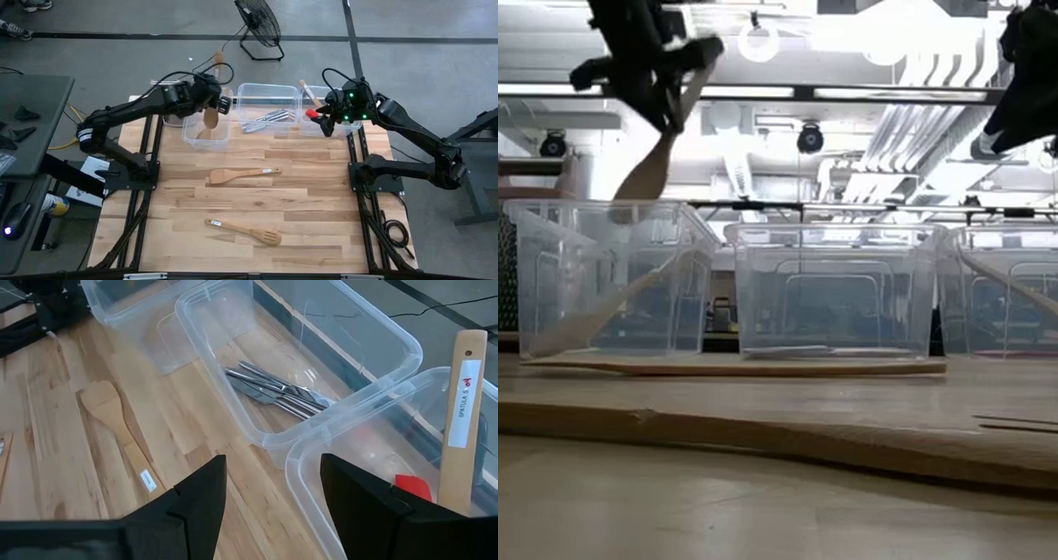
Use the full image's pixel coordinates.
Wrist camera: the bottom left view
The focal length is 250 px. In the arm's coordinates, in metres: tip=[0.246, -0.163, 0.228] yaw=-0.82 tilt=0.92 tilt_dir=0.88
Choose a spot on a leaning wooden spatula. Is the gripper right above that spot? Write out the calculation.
Leaning wooden spatula: pixel (463, 404)
Spot straight below the gripper: (294, 535)
Error right in the image ≈ 0.149 m
Error up in the image ≈ 0.077 m
Image right, in the arm's axes = (cos(yaw), sin(yaw)) = (cos(-0.82), sin(-0.82)) = (0.682, -0.731)
Image up, in the arm's axes = (-sin(yaw), cos(yaw)) = (0.731, 0.682)
Move = error right · image right + error up · image up = 0.149 · (0.682, -0.731) + 0.077 · (0.731, 0.682) = (0.158, -0.056) m
Goal = tip + move = (0.246, -0.163) + (0.158, -0.056) = (0.404, -0.219) m
Distance to move = √(0.158² + (-0.056)²) = 0.168 m
Lined up (within 0.02 m)? 0.168 ≥ 0.02, so no
